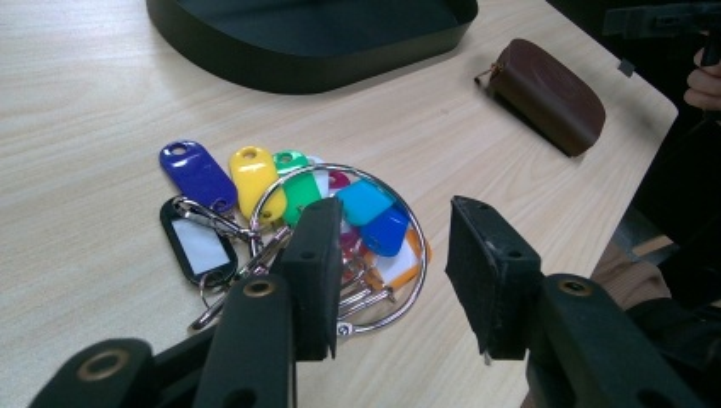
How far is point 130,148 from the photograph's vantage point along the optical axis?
0.567ft

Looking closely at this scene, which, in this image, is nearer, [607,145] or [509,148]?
[509,148]

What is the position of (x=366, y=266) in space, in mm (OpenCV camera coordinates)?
(3, 29, 174)

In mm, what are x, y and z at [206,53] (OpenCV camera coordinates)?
(-87, -85, 207)

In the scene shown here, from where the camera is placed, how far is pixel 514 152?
11.31 inches

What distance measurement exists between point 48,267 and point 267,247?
80 mm

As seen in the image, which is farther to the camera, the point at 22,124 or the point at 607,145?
the point at 607,145

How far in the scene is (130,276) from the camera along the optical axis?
5.65 inches

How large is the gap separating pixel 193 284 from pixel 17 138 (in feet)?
0.325

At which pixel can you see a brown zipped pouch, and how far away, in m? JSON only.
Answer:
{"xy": [550, 94], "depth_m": 0.295}

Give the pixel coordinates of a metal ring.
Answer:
(424, 250)

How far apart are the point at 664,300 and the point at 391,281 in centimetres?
30.9

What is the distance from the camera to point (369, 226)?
17.9 centimetres

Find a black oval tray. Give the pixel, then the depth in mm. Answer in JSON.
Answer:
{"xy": [257, 72], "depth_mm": 212}

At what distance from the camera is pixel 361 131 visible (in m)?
0.237

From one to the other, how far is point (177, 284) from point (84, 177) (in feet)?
0.210

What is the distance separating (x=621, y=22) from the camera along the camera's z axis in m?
0.374

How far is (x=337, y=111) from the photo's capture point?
239mm

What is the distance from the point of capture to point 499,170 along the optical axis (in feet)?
0.876
